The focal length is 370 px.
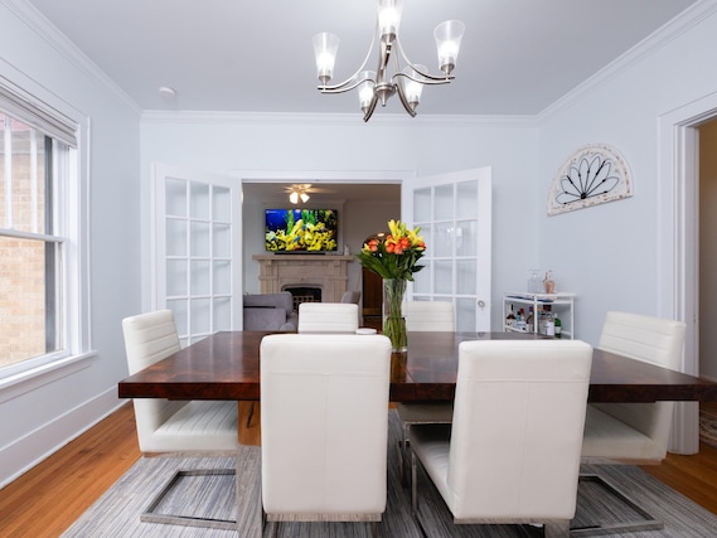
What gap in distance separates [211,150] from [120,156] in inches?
29.1

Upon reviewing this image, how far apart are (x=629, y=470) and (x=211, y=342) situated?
2.47m

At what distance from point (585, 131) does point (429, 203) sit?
4.33 ft

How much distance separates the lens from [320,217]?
23.9 ft

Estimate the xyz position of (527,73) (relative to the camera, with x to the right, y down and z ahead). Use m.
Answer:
(1.23, -1.44, 2.75)

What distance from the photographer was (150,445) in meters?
1.47

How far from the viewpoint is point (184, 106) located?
10.3 feet

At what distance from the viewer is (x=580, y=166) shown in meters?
3.04

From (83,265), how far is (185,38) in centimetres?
167

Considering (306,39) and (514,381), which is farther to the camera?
(306,39)

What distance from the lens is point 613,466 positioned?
2208 mm

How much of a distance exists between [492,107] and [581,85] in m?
0.67

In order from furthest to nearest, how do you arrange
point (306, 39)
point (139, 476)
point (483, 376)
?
point (306, 39) → point (139, 476) → point (483, 376)

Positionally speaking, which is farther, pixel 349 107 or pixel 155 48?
pixel 349 107

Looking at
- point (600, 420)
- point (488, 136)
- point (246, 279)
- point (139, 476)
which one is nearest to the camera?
point (600, 420)

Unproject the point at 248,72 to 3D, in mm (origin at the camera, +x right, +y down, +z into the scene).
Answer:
(-806, -1435, 2640)

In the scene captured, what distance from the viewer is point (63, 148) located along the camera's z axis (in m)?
2.42

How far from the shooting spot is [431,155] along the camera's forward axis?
3.51 metres

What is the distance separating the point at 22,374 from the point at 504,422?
2.45m

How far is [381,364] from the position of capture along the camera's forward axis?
3.58 feet

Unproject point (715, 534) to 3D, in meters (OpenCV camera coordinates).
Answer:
(1.50, 1.12, 1.62)

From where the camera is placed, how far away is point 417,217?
137 inches

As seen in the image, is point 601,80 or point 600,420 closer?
point 600,420
